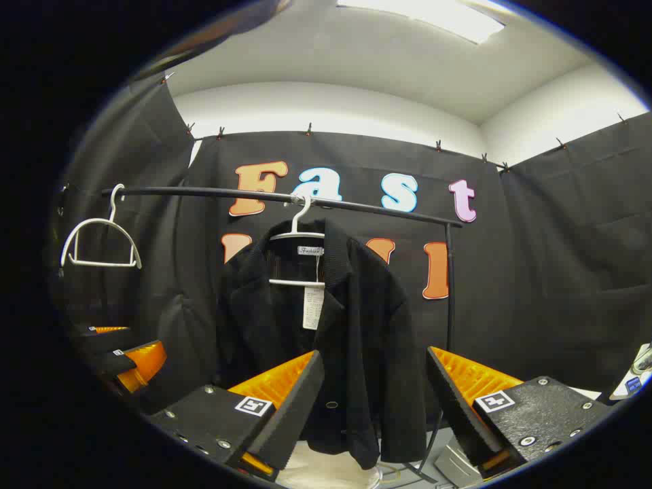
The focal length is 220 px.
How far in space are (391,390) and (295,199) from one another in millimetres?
440

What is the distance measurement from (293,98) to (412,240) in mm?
1854

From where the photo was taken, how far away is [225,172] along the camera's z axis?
1.067 m

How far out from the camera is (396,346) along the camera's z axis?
0.293 metres

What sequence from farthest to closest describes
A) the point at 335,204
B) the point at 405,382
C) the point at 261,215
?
the point at 261,215, the point at 335,204, the point at 405,382

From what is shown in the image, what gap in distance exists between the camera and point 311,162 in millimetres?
1114

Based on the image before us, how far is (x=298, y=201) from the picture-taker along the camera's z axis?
1.439ft

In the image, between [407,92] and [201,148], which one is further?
[407,92]

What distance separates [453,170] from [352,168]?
655mm

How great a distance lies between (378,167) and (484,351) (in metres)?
1.365

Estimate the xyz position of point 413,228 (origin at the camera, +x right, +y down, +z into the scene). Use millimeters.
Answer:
(430, -93, 1016)

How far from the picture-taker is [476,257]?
99.1 centimetres

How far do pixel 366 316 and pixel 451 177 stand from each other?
3.995 feet

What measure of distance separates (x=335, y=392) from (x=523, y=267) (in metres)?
1.374

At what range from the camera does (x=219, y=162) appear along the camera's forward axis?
1.082 meters

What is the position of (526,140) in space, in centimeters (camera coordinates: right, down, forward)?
(206.0, -134.7, 133.1)

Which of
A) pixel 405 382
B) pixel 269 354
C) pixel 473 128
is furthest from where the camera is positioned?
pixel 473 128

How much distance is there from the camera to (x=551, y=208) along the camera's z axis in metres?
0.757

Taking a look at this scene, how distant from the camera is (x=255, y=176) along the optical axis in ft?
3.462

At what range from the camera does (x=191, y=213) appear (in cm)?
93.4

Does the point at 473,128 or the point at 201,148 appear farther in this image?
the point at 473,128

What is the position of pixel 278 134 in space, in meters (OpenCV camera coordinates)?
(-0.317, -0.744, 1.142)
